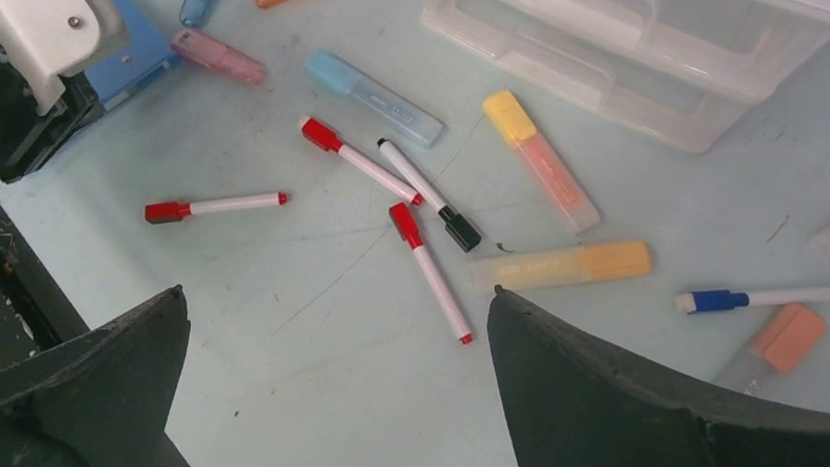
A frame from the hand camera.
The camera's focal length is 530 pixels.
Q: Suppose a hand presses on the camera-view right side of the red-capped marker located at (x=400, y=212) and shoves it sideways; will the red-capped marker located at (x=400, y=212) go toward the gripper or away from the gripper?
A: Toward the gripper
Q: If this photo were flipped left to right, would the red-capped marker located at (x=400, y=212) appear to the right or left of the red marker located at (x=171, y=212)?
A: Left
